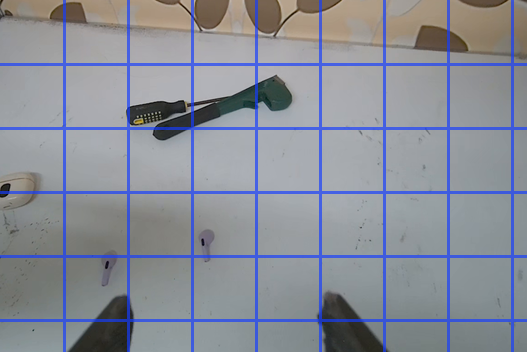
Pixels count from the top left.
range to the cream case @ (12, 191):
15.7 inches
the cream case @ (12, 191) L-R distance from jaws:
10.8 inches to the left
